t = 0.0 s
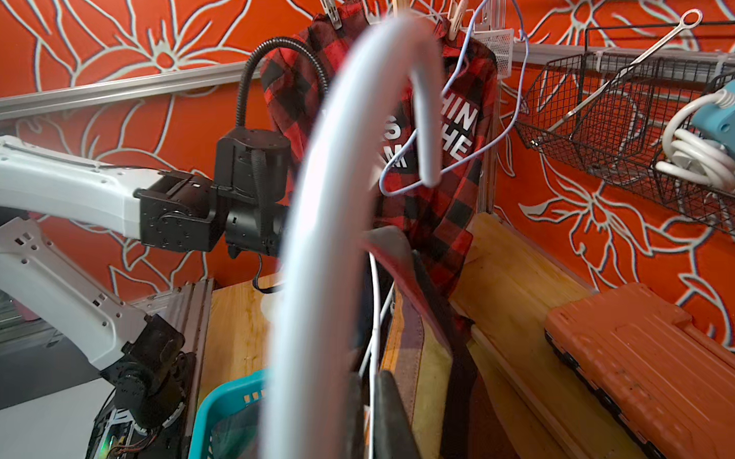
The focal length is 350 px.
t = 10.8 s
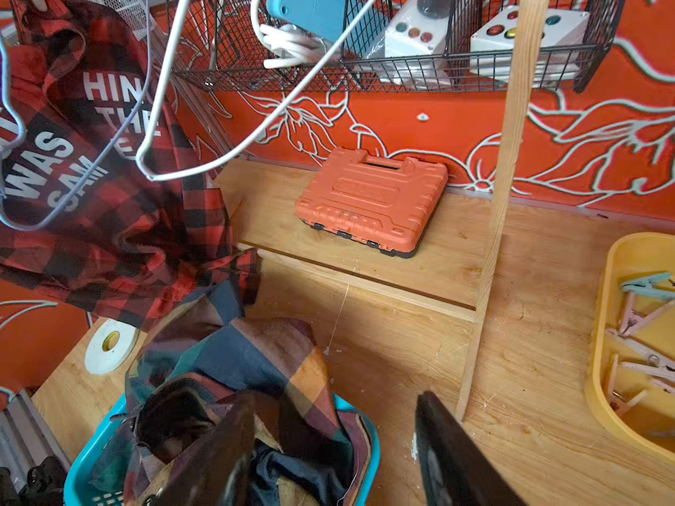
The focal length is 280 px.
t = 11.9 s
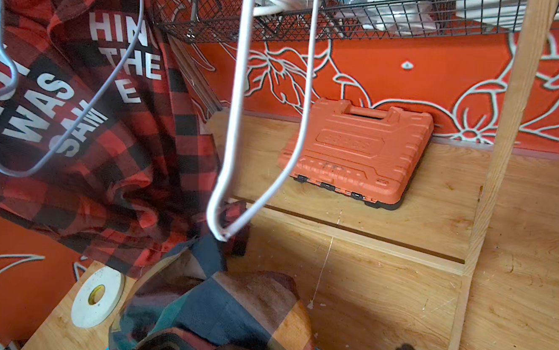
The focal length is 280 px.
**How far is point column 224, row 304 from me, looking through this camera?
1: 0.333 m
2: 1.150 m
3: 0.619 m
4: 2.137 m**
1

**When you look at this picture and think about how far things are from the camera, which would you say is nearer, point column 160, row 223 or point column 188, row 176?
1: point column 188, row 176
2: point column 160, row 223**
2

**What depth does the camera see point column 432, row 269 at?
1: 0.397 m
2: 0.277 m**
1

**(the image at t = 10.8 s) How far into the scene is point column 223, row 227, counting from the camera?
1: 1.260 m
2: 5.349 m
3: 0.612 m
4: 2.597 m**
3

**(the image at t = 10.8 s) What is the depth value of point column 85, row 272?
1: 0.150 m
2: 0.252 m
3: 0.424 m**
3

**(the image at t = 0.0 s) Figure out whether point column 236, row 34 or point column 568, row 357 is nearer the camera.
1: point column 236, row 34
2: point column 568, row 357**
2

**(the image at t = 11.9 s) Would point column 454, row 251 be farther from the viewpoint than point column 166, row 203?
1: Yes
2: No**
2

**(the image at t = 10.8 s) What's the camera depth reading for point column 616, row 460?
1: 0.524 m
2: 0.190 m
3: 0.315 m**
3

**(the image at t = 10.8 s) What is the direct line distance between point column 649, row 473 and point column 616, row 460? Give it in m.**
0.026 m

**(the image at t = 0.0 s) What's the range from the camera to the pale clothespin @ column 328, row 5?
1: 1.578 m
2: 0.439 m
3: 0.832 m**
2

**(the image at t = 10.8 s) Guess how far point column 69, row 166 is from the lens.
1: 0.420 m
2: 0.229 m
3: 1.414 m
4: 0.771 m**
1

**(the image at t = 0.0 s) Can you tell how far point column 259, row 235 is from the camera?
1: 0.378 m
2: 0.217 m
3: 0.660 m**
1

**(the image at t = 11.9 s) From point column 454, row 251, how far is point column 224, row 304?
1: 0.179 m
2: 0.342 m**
2

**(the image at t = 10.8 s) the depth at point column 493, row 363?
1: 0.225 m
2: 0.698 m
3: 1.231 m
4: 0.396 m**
4

